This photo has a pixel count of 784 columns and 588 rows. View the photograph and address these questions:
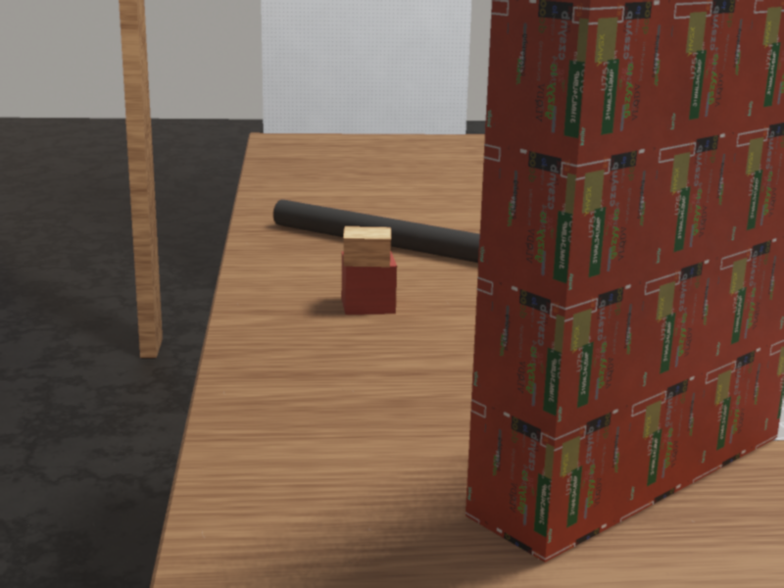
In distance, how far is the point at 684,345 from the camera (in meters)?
0.517

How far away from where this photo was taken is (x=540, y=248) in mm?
450

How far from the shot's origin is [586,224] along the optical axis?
0.441 meters

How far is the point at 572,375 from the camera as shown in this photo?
46.3 cm

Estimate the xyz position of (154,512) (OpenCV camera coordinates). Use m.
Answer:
(-0.390, 0.357, 1.749)

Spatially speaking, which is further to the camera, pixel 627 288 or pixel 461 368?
pixel 461 368

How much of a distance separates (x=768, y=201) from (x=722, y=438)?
5.07 inches

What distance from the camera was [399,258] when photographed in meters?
0.924

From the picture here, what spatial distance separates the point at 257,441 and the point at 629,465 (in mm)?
207

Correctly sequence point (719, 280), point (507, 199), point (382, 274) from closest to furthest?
point (507, 199), point (719, 280), point (382, 274)

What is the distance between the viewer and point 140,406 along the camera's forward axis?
2.123 meters

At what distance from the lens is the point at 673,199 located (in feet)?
1.568

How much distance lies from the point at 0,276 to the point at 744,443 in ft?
8.488

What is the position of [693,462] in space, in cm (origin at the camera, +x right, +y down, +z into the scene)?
(15.7, 8.7, 55.4)

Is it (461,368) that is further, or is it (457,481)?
(461,368)

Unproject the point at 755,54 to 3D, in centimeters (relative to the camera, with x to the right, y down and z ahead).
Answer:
(16.7, -11.0, 49.0)

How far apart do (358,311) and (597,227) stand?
0.362 metres

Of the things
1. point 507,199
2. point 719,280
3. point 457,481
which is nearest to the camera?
point 507,199

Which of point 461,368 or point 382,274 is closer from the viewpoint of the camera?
point 461,368

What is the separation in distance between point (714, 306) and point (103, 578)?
1.266m

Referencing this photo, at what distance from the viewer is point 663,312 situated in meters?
0.497

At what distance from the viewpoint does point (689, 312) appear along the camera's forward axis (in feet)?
1.681

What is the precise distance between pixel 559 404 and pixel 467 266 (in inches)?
17.78
